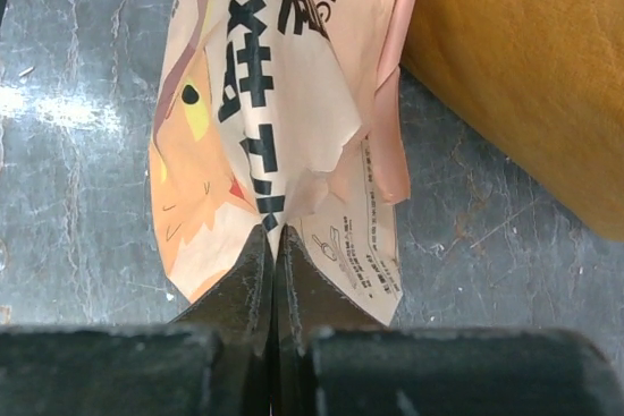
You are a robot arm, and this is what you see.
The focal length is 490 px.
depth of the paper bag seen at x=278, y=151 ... 11.6 centimetres
